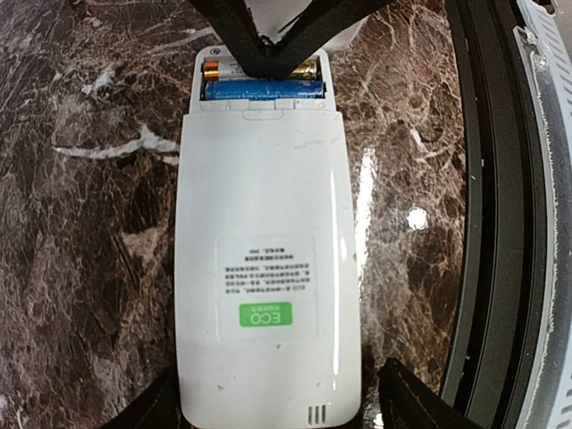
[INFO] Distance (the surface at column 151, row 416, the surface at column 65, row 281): 7 centimeters
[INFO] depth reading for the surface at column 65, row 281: 10 centimeters
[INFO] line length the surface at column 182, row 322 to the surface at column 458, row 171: 12 centimeters
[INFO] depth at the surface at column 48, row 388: 9 centimeters
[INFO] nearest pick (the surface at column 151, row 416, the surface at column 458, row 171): The surface at column 151, row 416
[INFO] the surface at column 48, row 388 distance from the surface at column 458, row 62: 25 centimeters
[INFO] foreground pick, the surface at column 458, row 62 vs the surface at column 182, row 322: The surface at column 182, row 322
